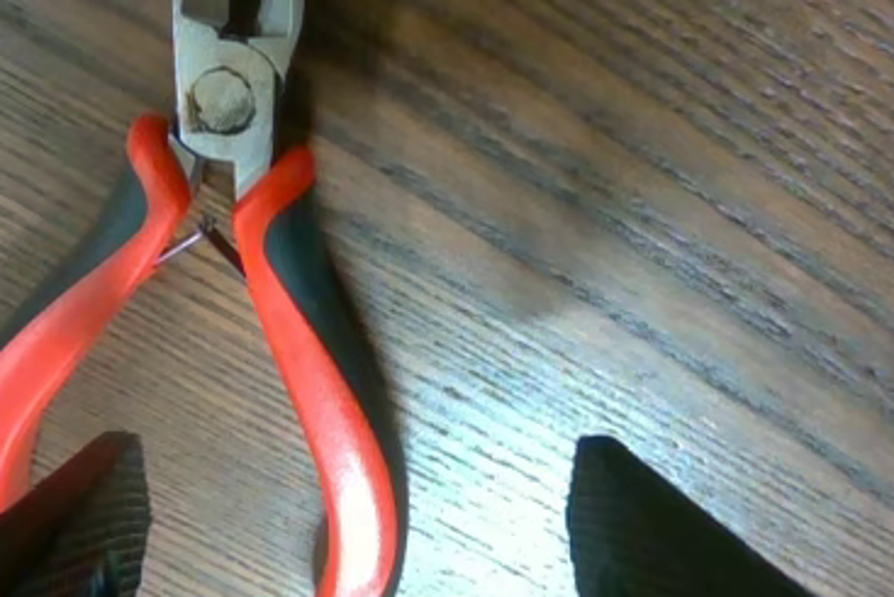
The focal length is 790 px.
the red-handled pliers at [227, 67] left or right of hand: left
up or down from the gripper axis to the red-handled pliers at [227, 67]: up
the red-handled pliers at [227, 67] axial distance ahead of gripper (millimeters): 21
